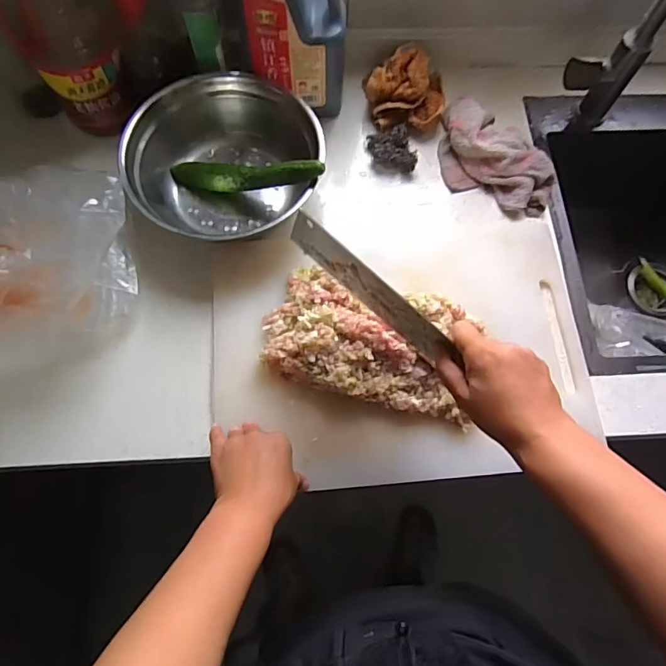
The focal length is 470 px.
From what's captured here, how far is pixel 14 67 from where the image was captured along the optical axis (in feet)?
2.290

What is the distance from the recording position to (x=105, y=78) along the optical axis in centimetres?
63.8

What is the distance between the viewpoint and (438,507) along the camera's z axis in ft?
4.283

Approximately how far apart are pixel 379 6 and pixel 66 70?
1.869ft

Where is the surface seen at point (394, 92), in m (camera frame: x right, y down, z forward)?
(0.093, -0.362, 0.702)

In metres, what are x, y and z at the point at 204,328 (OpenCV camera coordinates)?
(-0.170, -0.005, 0.617)

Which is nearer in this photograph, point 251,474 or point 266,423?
point 251,474

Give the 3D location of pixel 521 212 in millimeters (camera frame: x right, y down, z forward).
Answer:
(283, -180, 699)

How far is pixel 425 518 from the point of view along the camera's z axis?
4.275ft

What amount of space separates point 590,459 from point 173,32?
70.8 cm

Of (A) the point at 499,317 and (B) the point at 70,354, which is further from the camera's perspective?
(A) the point at 499,317

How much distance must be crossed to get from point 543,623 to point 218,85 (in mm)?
1357

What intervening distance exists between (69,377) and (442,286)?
1.661 ft

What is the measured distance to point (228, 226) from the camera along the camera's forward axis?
0.669 m

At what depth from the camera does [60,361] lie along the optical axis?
0.579m

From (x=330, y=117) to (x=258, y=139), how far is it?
0.162m

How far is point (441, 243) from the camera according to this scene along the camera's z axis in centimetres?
68.2

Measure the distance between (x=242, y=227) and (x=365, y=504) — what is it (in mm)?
914

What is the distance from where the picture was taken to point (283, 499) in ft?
1.444

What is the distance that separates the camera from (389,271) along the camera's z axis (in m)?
0.654

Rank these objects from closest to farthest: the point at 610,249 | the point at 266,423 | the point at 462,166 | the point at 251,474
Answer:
1. the point at 251,474
2. the point at 266,423
3. the point at 462,166
4. the point at 610,249

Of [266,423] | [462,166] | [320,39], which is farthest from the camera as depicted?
[462,166]

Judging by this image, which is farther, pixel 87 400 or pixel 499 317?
pixel 499 317
